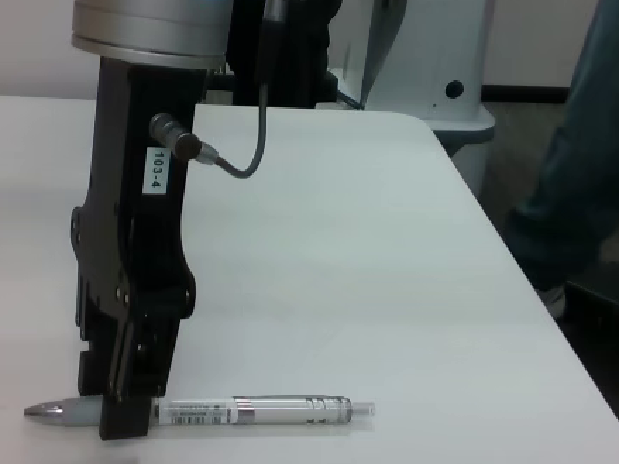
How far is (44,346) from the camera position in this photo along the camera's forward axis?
409 mm

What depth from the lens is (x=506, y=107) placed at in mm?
3010

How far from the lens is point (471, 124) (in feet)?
6.855

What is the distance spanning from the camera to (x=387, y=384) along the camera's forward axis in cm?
41.1

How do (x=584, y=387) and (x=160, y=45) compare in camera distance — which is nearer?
(x=160, y=45)

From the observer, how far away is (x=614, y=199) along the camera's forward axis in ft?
4.781

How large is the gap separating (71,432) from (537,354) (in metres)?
0.234

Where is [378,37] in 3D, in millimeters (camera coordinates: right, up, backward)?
(159, 452, -2000)

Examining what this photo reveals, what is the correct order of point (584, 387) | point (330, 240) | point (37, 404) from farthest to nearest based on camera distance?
point (330, 240) → point (584, 387) → point (37, 404)

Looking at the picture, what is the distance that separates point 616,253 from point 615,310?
1.721 feet

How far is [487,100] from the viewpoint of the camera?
121.39 inches

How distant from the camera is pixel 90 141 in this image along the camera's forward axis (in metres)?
0.620

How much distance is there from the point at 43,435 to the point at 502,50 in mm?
2855

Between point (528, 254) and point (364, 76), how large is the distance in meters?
0.687

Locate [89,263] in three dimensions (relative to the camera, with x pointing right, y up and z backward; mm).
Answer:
(-80, -11, -308)

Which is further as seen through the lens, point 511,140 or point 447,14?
point 511,140

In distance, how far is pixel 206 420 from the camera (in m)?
0.374

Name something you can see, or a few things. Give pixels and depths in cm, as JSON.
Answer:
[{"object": "pen", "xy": [238, 411], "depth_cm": 37.9}]
